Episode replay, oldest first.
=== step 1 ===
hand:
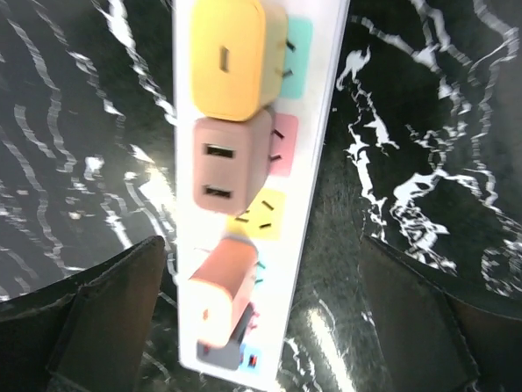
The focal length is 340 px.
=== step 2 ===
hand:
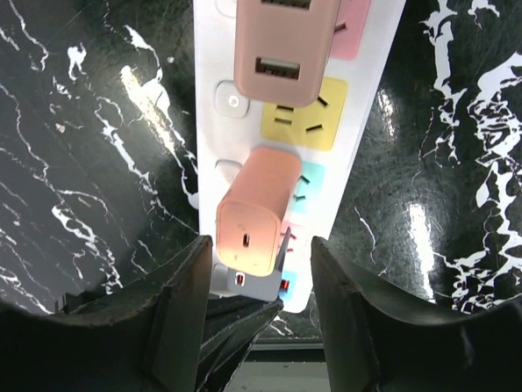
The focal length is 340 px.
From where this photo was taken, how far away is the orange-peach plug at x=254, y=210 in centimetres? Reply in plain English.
Along the camera's viewing axis, the orange-peach plug at x=254, y=210 is 13.4 centimetres out.
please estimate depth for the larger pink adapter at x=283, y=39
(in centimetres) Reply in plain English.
The range from the camera to the larger pink adapter at x=283, y=39 is 9.1 centimetres.
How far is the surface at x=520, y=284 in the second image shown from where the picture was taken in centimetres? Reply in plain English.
The image puts the surface at x=520, y=284 in the second image shown at a depth of 22.6 centimetres.
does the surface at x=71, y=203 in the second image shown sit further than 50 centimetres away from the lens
No
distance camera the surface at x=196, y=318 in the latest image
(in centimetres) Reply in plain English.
Along the camera's viewing axis, the surface at x=196, y=318 in the latest image is 11.6 centimetres out.
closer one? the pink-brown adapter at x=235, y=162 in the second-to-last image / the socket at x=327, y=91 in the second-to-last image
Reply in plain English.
Out of the pink-brown adapter at x=235, y=162 in the second-to-last image and the socket at x=327, y=91 in the second-to-last image, closest to the camera is the pink-brown adapter.
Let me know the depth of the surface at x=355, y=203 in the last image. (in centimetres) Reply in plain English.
The distance between the lens and the surface at x=355, y=203 in the last image is 21.3 centimetres.
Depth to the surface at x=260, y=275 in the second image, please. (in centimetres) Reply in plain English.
Along the camera's viewing axis, the surface at x=260, y=275 in the second image is 15.6 centimetres out.
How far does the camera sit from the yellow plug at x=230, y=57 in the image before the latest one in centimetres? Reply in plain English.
The distance between the lens and the yellow plug at x=230, y=57 in the image before the latest one is 12.2 centimetres.
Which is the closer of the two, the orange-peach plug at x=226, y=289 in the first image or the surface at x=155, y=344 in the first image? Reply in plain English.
Comparing the orange-peach plug at x=226, y=289 in the first image and the surface at x=155, y=344 in the first image, the smaller distance from the camera belongs to the orange-peach plug at x=226, y=289 in the first image.
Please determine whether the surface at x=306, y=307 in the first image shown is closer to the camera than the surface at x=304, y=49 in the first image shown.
No
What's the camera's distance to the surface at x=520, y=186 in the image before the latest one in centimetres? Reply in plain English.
The range from the camera to the surface at x=520, y=186 in the image before the latest one is 18.3 centimetres.
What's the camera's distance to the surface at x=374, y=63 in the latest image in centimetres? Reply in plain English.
The surface at x=374, y=63 in the latest image sits 13.3 centimetres from the camera.
